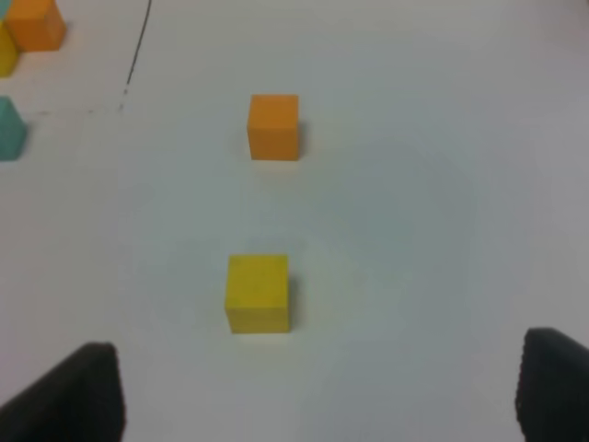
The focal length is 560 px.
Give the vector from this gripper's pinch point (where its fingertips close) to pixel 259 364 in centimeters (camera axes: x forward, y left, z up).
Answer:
(24.1, 2.6, -6.1)

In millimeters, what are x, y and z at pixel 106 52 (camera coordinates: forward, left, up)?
(547, 184, 163)

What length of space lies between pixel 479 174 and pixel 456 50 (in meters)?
0.167

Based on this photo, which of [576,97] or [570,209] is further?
[576,97]

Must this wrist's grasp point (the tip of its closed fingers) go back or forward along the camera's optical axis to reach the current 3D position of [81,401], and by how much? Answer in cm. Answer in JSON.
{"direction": "back", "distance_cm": 2.1}

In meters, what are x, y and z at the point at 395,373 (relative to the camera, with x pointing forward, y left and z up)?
(0.359, -0.063, -0.097)

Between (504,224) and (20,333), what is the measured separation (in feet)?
1.159

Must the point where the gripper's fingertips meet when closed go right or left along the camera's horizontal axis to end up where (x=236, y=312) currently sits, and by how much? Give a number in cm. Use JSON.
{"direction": "left", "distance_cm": 4.0}

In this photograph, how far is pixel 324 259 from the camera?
411mm

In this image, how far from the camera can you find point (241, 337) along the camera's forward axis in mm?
371

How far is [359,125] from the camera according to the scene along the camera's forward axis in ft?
1.630

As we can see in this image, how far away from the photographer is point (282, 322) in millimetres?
362

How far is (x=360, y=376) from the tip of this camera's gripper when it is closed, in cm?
25.0

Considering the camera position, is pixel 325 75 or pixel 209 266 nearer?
pixel 209 266

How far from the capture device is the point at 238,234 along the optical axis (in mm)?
422

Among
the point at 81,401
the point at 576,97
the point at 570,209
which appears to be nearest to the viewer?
the point at 81,401

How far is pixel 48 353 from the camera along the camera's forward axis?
361 millimetres

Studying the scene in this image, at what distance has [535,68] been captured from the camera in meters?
0.553

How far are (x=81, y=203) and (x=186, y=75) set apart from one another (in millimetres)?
169

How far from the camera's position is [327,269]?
1.330 ft

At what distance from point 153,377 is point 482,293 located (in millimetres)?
230

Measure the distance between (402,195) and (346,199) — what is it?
0.150 feet

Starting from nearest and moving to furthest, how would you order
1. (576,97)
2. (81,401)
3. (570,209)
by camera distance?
(81,401) → (570,209) → (576,97)

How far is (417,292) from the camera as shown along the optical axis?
1.298 feet

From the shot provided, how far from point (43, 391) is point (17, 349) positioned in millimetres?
305

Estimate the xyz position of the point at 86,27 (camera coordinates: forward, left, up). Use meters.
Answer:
(0.571, 0.212, 0.196)
